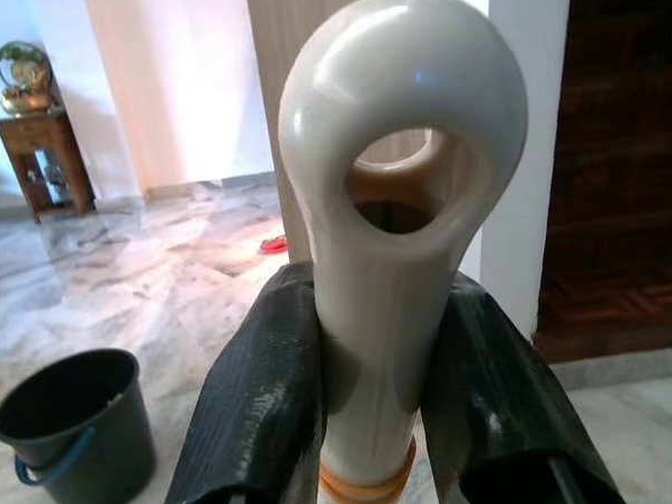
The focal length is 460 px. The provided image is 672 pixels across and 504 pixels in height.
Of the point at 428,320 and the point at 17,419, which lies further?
the point at 17,419

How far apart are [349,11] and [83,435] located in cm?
97.5

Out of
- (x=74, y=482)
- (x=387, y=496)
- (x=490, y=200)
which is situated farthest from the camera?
(x=74, y=482)

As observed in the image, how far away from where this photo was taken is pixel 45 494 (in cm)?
101.3

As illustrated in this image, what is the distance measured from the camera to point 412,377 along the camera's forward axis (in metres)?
0.08

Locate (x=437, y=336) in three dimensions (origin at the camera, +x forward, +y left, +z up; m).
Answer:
(0.074, -0.016, -0.014)

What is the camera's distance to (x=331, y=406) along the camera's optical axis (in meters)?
0.08

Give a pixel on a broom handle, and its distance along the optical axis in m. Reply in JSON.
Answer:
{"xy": [399, 194], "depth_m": 0.069}

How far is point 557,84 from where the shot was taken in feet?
2.85

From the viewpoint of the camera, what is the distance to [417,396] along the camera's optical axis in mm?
81

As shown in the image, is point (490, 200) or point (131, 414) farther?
point (131, 414)

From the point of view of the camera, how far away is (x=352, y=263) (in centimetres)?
6.1

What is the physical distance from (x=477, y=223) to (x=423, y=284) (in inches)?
0.44

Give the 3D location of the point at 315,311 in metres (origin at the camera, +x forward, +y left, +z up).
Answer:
(0.072, 0.003, -0.009)

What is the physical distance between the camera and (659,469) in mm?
893

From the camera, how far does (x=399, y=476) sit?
0.10 meters
